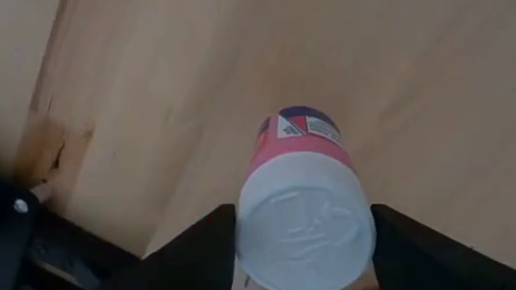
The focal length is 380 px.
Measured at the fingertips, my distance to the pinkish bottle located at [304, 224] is 1.6cm.
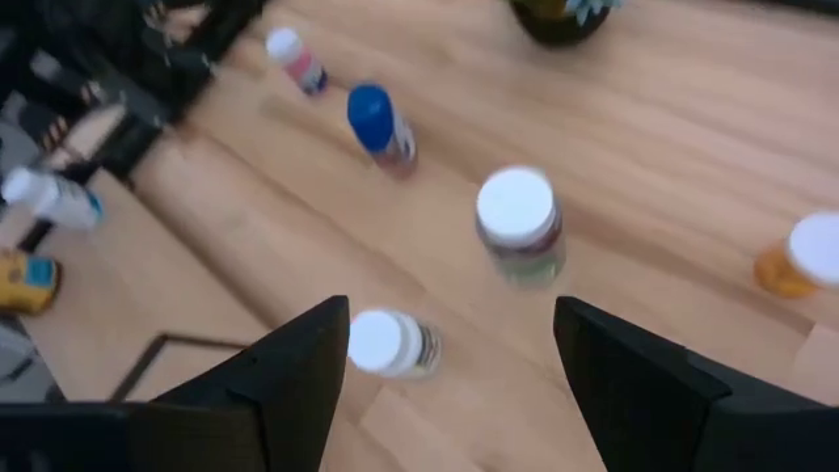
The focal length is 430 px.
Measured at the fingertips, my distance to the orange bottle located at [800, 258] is 27.2cm.
